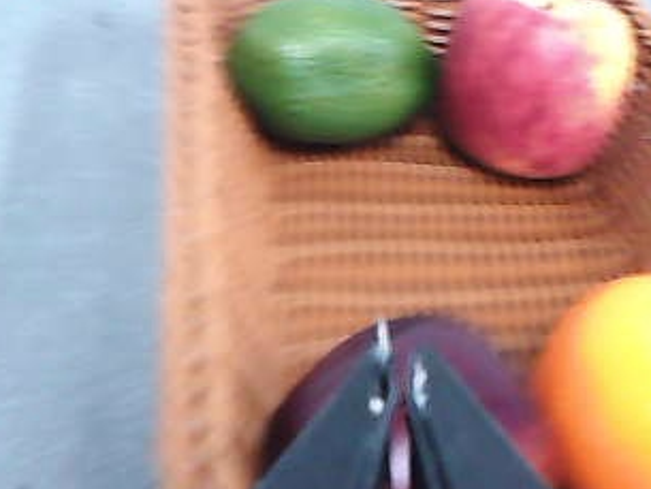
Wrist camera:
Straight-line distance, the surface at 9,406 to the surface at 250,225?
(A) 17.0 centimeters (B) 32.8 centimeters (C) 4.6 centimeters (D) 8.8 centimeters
D
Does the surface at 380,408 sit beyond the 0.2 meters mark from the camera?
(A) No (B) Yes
A
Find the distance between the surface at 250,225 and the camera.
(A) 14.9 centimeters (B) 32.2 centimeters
B
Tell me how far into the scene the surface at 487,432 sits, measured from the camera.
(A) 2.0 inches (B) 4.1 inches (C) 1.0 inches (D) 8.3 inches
B
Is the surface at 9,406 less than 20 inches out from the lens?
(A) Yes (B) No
A
